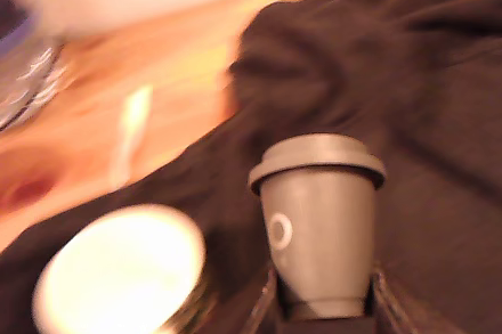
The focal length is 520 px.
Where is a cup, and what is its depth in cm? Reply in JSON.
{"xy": [315, 182], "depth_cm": 11.9}
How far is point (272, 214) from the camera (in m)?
0.125
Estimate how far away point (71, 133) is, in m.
0.467
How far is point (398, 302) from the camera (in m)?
0.107
